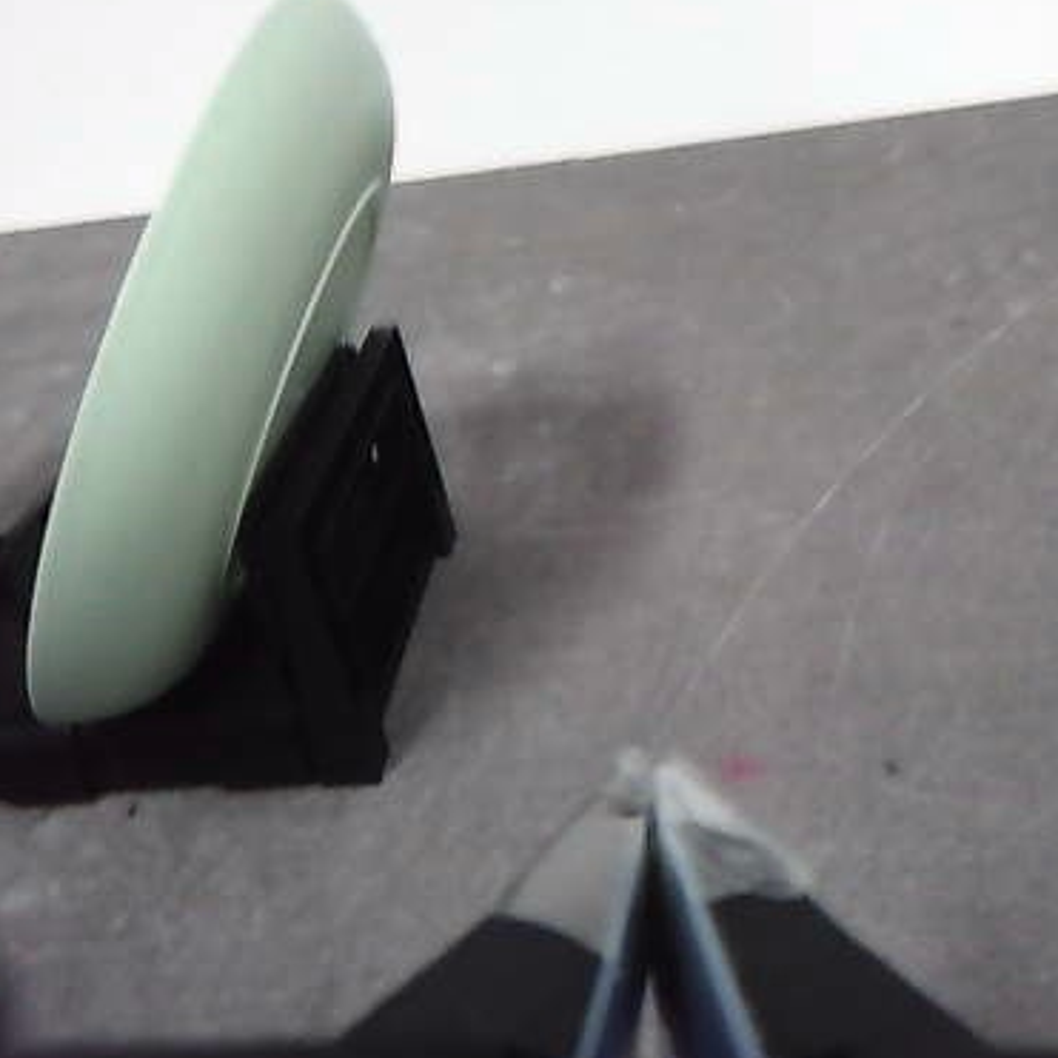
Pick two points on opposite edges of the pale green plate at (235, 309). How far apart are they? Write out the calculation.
Actual span ≈ 17.3 cm
Edges: (49, 719), (360, 24)
Span in the image = √((360 − 49)² + (719 − 24)²) = 761 px
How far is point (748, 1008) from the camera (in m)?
0.084
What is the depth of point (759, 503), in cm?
41.8
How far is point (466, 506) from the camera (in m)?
0.445
